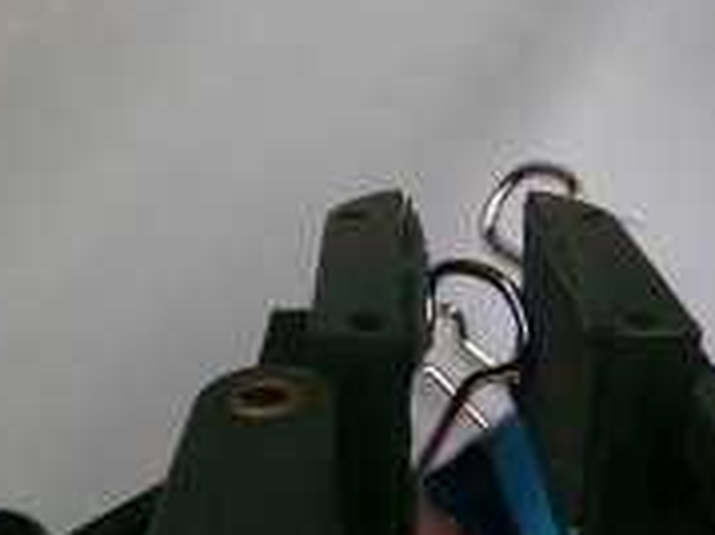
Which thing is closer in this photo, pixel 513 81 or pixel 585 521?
pixel 585 521

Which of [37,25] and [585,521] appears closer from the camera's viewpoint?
[585,521]

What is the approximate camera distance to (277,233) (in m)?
0.165

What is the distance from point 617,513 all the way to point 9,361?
0.355 feet

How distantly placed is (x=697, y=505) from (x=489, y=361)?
68mm

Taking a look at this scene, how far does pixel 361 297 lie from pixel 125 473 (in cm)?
7.1

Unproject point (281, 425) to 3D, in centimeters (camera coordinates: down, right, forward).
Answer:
(1.2, -0.6, 6.9)

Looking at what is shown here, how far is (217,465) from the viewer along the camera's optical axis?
0.065 m

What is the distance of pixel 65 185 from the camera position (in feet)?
0.570

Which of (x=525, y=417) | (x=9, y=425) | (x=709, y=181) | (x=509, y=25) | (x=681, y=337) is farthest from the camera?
(x=509, y=25)

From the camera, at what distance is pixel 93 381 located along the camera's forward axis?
14.7 cm

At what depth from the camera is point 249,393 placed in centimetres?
7.3

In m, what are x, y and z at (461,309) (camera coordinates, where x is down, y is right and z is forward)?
(0.007, 0.018, 0.152)

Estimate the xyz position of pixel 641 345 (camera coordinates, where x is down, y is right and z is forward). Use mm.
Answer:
(7, 25, 75)

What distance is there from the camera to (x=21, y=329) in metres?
0.153

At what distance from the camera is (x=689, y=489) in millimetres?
76

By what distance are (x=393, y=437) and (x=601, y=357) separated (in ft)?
0.066

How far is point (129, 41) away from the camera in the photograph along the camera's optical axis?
0.655 ft

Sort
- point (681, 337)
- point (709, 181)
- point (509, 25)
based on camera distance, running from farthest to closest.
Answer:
point (509, 25) → point (709, 181) → point (681, 337)

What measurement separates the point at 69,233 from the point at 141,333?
0.092 ft

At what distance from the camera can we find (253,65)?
194 mm

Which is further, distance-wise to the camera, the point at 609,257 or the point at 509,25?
the point at 509,25

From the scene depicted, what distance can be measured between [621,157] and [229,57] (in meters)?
0.088
